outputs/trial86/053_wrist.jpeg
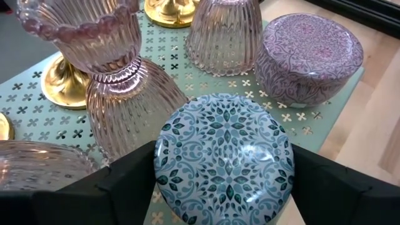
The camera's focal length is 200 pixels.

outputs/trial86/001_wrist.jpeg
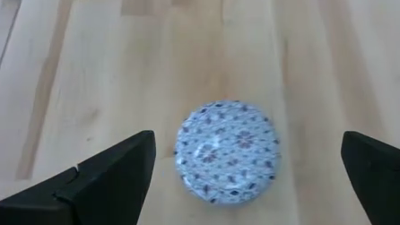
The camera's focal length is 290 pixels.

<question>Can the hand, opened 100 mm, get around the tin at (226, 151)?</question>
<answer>Yes</answer>
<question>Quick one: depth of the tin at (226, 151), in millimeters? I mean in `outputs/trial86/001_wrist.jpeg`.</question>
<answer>164</answer>
